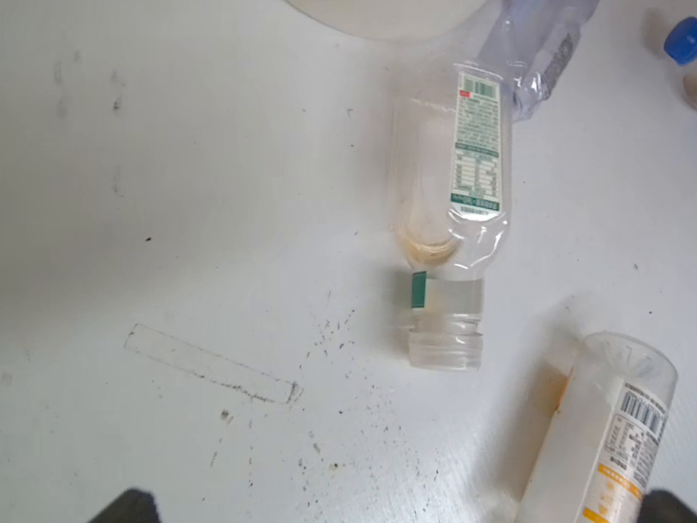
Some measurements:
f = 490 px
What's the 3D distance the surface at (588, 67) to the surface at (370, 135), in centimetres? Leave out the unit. 19.6
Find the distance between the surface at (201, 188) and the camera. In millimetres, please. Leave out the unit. 269
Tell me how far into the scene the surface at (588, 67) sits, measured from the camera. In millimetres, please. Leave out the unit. 360
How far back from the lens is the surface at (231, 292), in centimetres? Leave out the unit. 26.5
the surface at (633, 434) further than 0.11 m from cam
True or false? True.
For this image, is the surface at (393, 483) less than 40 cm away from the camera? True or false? True.
